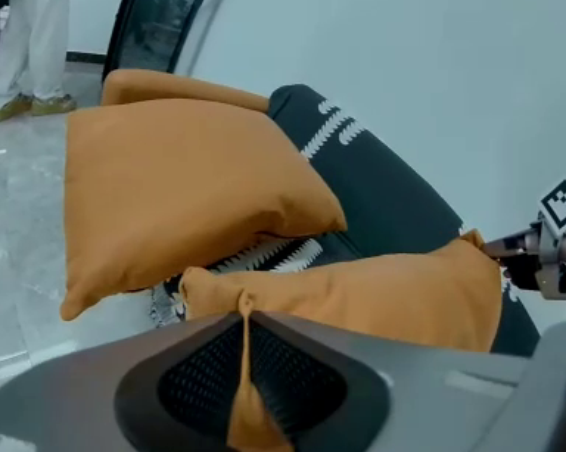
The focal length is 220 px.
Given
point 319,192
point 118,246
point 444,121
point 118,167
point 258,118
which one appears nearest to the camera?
point 118,246

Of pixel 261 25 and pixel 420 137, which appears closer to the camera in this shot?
pixel 420 137

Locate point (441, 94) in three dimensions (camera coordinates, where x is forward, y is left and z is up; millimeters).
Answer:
(559, -502, 388)

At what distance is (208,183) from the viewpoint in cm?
28.4

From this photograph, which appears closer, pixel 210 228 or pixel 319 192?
pixel 210 228

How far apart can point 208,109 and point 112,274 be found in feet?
1.153

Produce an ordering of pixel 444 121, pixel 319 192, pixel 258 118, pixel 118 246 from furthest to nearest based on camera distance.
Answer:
1. pixel 444 121
2. pixel 258 118
3. pixel 319 192
4. pixel 118 246

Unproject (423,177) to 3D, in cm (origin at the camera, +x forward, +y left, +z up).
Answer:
(65.8, -45.4, 14.8)

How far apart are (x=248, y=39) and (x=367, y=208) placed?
95.5 cm

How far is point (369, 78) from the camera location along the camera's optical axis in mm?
658

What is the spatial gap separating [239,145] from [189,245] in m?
0.204

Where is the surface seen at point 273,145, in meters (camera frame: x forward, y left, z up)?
(0.424, 0.017, 0.161)

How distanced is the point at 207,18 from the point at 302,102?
948 millimetres

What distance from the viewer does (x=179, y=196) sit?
255mm

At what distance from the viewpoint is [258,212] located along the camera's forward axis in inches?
12.38

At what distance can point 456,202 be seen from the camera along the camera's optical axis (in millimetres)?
622

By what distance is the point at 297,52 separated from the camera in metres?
0.759

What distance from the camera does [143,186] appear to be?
245 millimetres

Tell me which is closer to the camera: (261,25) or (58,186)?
(58,186)

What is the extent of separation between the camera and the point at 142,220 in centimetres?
22.2

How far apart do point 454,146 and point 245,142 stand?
0.638 m

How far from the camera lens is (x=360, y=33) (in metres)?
0.615

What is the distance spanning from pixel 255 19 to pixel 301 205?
1.036 meters
